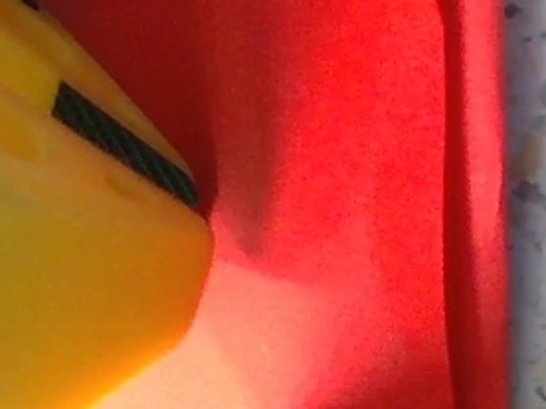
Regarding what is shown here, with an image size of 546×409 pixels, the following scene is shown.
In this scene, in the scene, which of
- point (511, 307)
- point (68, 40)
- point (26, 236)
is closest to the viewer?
point (26, 236)

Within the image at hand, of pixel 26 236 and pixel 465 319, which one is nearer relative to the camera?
pixel 26 236

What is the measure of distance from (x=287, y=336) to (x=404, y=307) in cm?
1.7

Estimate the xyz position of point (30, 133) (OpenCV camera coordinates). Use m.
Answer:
(-0.021, -0.006, 0.067)

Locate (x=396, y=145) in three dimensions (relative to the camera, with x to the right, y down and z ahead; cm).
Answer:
(1.2, -0.6, 7.8)

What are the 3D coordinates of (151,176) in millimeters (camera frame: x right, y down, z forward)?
(-15, -3, 95)

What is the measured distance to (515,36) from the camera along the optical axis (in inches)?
2.79

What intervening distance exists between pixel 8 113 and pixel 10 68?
25 mm

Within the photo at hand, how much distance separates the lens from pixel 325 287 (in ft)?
0.280

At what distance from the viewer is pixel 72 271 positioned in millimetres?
61

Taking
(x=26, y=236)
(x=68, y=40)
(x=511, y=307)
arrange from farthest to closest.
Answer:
(x=68, y=40)
(x=511, y=307)
(x=26, y=236)

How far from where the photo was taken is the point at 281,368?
0.300 ft

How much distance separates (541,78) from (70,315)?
4.6 centimetres

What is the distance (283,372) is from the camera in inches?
3.60

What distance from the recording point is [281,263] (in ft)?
0.292

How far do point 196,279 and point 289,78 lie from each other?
2.4 centimetres

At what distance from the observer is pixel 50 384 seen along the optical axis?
0.066 meters

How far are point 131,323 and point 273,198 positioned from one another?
0.077 feet

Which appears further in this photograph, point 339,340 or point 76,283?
point 339,340

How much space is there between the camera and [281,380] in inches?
3.62

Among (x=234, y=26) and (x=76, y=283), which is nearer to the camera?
(x=76, y=283)

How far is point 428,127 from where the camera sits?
2.96 inches
